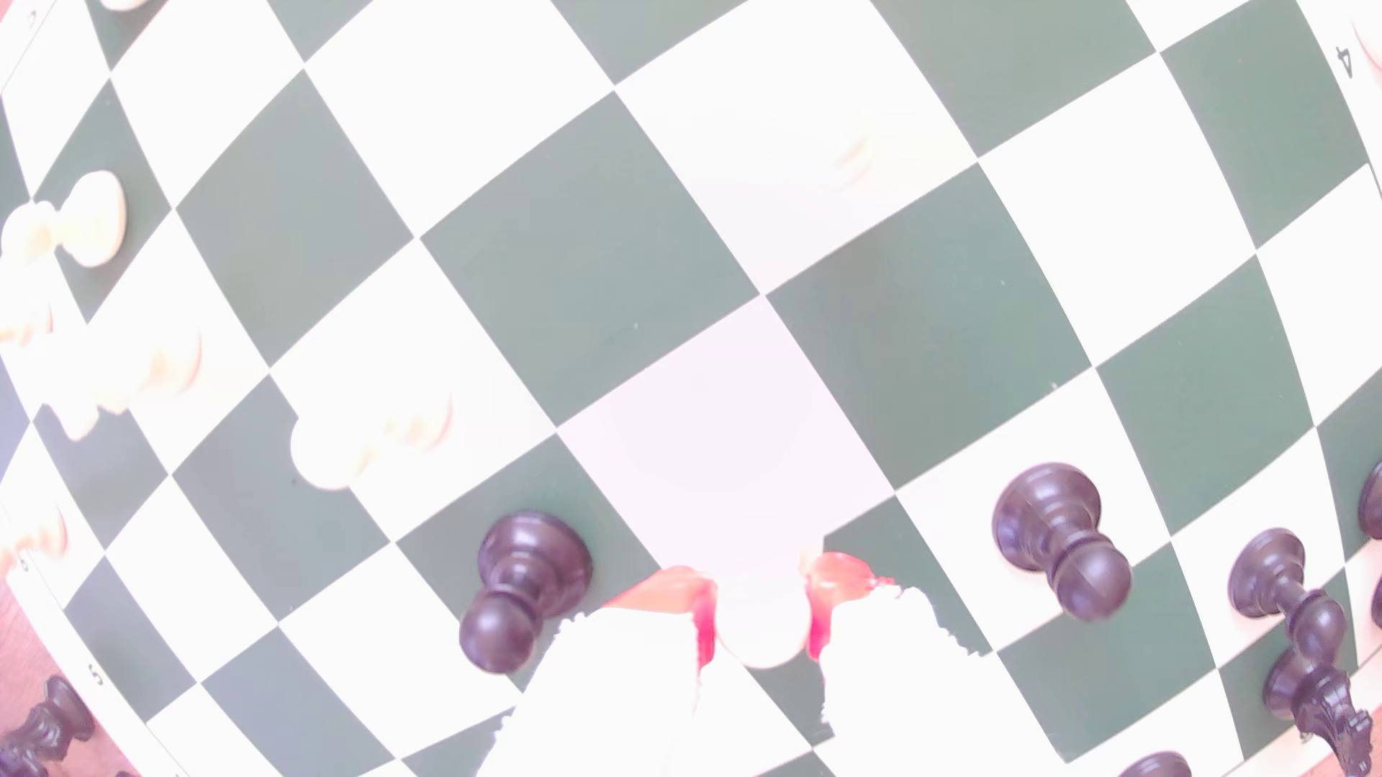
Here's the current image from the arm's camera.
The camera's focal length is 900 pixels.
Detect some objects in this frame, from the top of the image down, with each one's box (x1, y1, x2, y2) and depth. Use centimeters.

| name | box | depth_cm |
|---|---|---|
| green white chessboard | [0, 0, 1382, 777] | 12.5 |
| black chess pawn | [993, 463, 1132, 621] | 12.4 |
| black chess pawn | [460, 512, 593, 673] | 12.8 |
| black chess pawn | [1229, 528, 1347, 663] | 12.9 |

